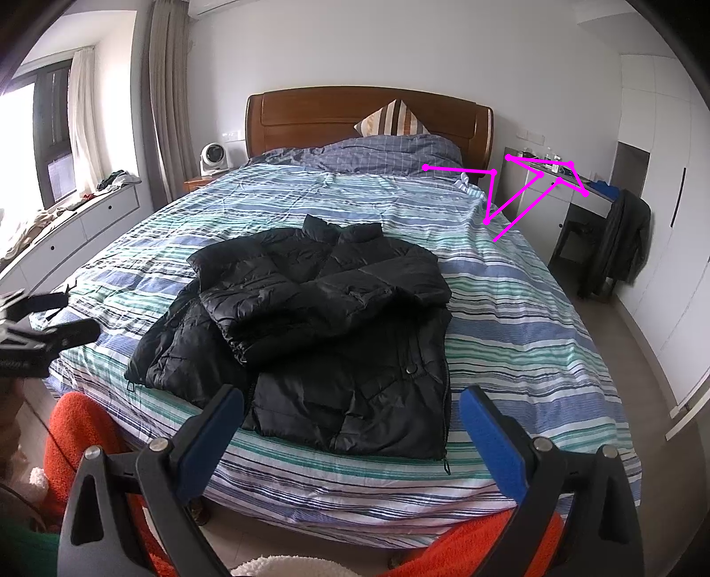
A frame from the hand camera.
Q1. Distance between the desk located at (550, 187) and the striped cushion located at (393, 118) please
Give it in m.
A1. 1.13

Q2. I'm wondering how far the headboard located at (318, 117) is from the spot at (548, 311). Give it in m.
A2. 1.87

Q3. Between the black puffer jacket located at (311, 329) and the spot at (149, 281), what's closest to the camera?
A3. black puffer jacket located at (311, 329)

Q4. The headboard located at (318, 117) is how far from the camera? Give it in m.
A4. 1.60

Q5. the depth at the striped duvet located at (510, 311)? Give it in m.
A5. 0.51

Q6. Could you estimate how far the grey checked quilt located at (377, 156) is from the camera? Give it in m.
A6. 1.45

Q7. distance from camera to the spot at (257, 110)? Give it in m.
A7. 1.61

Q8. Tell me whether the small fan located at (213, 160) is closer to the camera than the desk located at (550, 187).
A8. No

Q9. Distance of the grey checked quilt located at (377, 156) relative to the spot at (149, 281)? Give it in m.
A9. 1.40

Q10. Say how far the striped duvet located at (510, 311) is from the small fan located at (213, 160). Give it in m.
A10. 2.36

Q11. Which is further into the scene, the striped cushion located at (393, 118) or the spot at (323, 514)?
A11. striped cushion located at (393, 118)

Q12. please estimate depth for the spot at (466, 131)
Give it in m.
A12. 1.49

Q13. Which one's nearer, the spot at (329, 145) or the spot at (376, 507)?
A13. spot at (376, 507)

